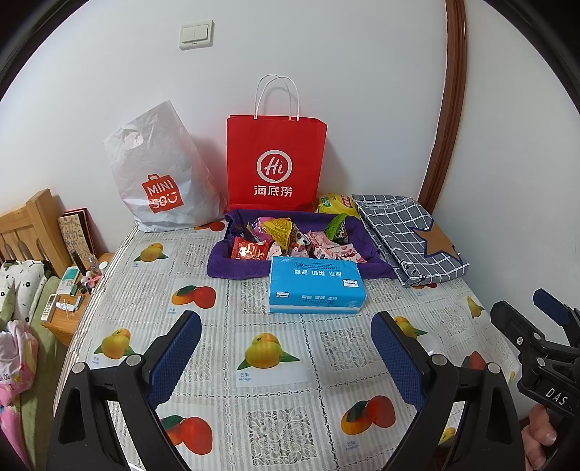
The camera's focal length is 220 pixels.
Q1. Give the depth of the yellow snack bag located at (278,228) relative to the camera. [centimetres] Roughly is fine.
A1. 42cm.

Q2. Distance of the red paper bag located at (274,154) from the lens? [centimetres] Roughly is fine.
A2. 49cm.

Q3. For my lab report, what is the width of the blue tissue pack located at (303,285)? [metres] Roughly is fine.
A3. 0.09m.

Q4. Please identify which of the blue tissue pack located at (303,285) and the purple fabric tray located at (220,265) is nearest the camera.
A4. The blue tissue pack.

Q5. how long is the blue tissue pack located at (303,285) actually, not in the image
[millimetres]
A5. 152mm.

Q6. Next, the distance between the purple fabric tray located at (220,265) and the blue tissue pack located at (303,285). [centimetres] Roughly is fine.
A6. 16cm.

